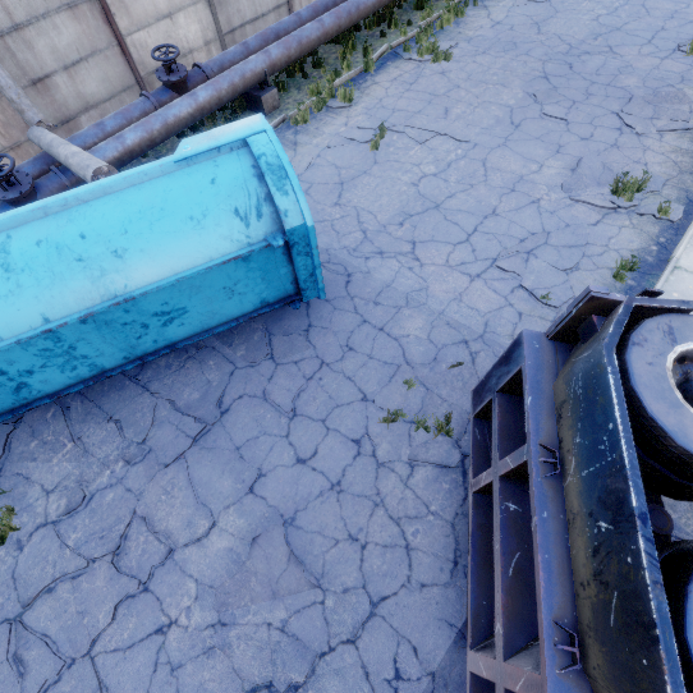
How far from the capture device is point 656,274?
6.85 m

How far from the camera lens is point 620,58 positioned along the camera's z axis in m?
10.6

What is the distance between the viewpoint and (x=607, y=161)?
27.7 ft

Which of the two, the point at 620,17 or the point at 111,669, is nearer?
the point at 111,669

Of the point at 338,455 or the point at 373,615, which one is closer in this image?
the point at 373,615

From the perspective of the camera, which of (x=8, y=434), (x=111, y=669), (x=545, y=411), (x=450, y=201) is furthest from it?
(x=450, y=201)

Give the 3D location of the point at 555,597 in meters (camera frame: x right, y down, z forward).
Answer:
(1.35, 1.62, 2.76)

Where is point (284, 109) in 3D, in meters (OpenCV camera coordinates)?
(-1.69, -6.44, 10.82)

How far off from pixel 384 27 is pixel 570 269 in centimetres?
1038

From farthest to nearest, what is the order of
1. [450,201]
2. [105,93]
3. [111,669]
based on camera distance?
[105,93] → [450,201] → [111,669]

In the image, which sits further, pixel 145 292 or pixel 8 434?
pixel 8 434

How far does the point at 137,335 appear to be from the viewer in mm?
5561

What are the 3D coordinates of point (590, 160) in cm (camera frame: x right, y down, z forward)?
(485, -373, 825)

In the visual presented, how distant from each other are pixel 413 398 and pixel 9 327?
5.18 meters

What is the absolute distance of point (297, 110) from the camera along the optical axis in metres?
10.5

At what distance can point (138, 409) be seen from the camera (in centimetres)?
625

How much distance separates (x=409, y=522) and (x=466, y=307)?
3475 millimetres

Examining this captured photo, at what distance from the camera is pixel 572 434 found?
3.14m

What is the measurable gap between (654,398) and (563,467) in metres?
0.79

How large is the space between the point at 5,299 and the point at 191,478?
315 centimetres

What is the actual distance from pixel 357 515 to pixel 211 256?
3.74 meters

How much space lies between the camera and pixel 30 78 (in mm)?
8829

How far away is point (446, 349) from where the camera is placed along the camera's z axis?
6.41m
